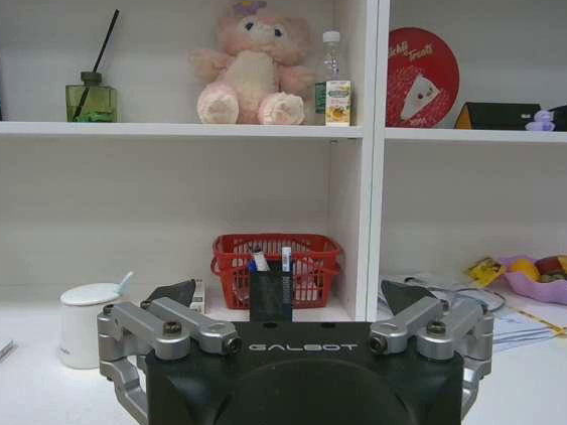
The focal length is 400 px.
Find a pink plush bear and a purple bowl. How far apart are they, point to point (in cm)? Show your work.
Pink plush bear: at (258, 79), depth: about 74.3 cm
Purple bowl: at (558, 292), depth: about 77.1 cm
Gap across the image: about 72.1 cm
Depth gap = 77.1 - 74.3 = 2.8 cm
Distance = sqrt(gap across the image^2 + depth gap^2) = sqrt(72.1^2 + 2.8^2) = 72.2 cm
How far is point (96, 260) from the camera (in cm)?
88.0
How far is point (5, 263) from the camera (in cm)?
86.7
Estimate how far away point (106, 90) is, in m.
0.799
